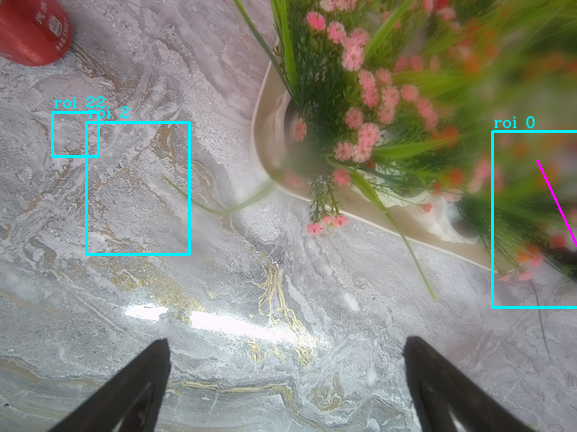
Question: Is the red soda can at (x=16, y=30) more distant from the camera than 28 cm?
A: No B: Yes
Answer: A

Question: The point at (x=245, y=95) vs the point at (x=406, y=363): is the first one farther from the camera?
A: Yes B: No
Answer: A

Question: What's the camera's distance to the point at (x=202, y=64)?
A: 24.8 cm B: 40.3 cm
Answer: A

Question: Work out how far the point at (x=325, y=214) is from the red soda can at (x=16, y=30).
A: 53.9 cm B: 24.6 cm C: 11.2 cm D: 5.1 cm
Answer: B

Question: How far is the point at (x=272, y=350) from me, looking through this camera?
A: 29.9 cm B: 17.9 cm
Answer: A

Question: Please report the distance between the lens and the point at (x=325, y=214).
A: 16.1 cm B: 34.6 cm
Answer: A

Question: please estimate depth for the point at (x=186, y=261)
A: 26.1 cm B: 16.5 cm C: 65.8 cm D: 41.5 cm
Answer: A

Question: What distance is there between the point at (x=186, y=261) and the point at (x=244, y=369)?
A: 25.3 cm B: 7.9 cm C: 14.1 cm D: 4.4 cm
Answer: C

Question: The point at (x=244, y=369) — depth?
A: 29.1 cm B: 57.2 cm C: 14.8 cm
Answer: A

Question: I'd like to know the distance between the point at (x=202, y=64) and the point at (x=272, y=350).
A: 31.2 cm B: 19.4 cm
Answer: A

